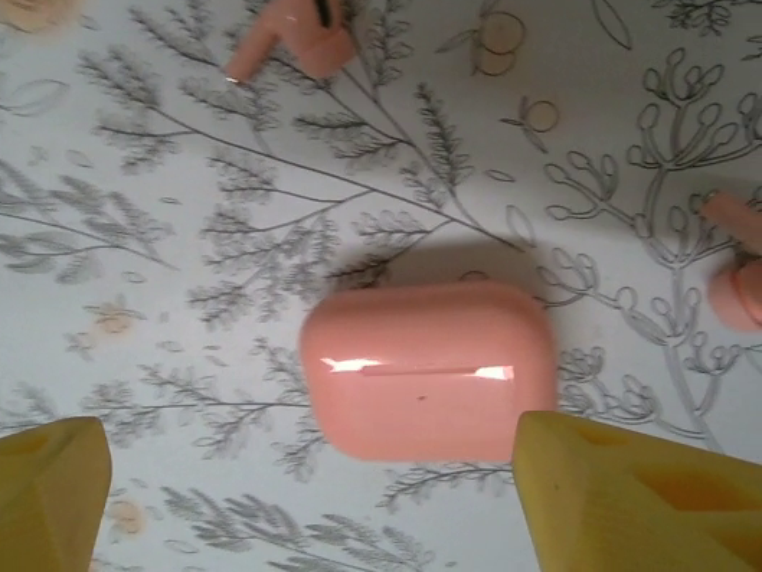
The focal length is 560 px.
> The pink rounded charging case at (424, 373) — how far ahead of the fingertips along the approach axis? Reply in plain English.
Looks like 31 mm.
> Please say if the pink rounded charging case at (424, 373) is on the left or right of the tool. Reply in plain English.
Looks like right.
